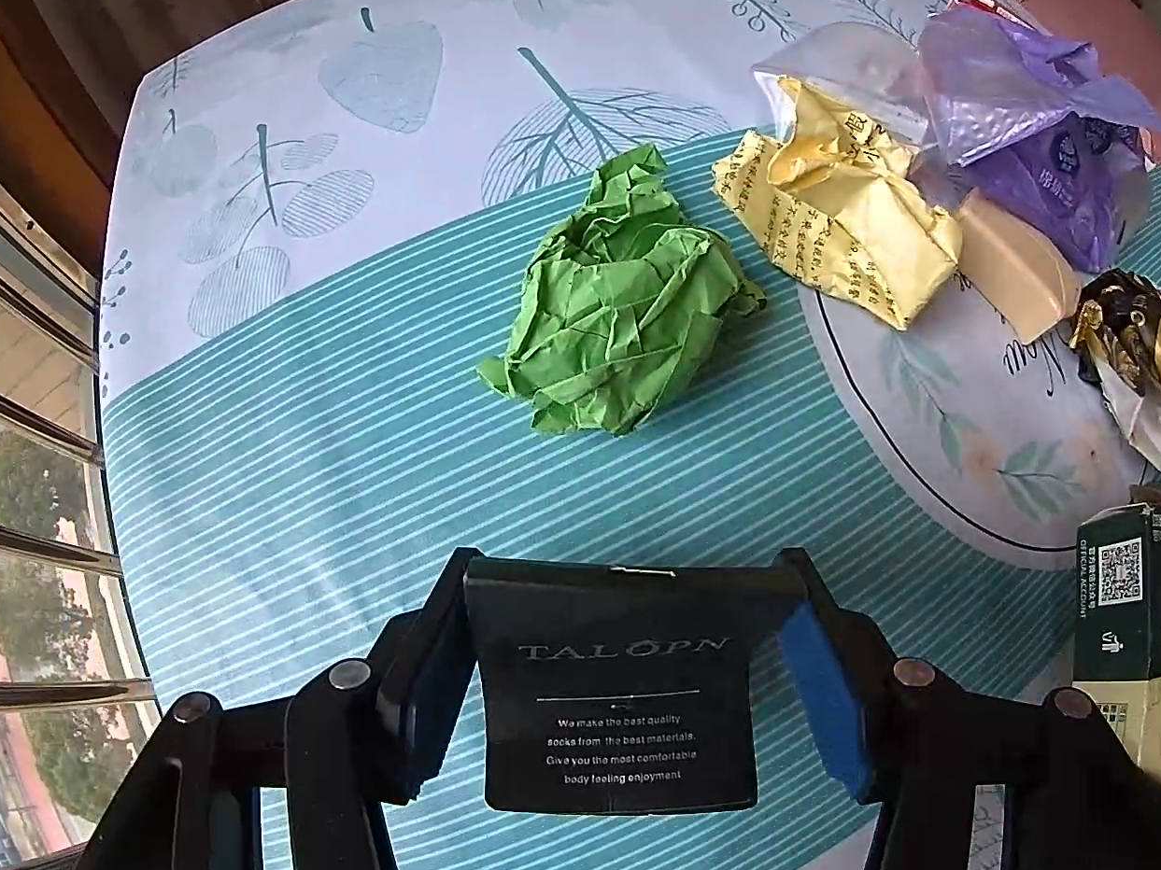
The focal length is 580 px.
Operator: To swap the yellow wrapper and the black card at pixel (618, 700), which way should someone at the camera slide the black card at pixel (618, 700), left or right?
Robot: right
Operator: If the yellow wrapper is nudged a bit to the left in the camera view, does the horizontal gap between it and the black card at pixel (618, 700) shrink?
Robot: yes
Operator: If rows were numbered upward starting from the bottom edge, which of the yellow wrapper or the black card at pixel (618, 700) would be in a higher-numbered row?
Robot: the yellow wrapper
